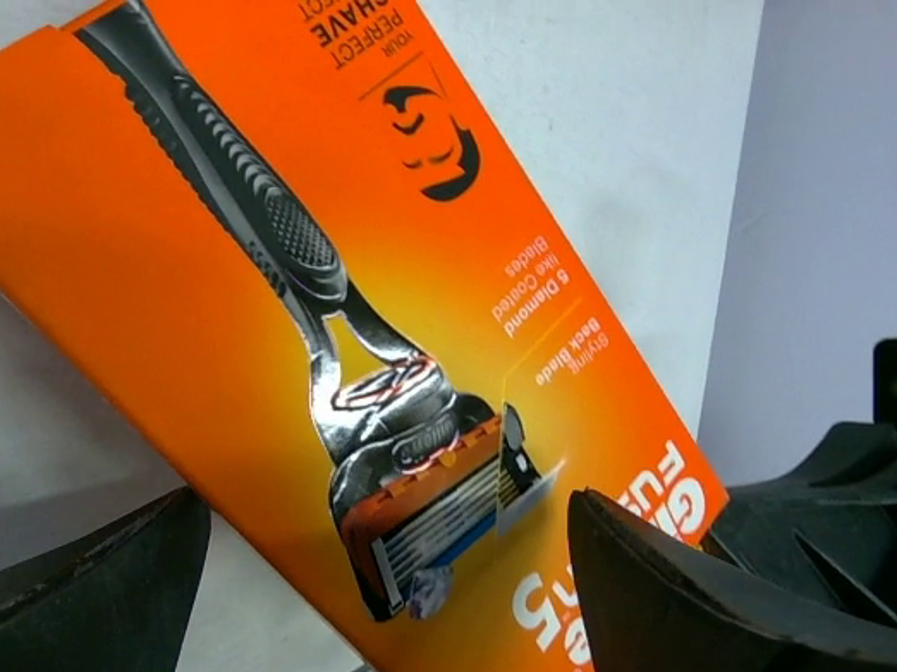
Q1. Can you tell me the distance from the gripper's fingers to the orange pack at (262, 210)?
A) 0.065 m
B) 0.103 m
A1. A) 0.065 m

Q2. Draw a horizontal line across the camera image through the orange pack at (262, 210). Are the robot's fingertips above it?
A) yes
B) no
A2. B) no

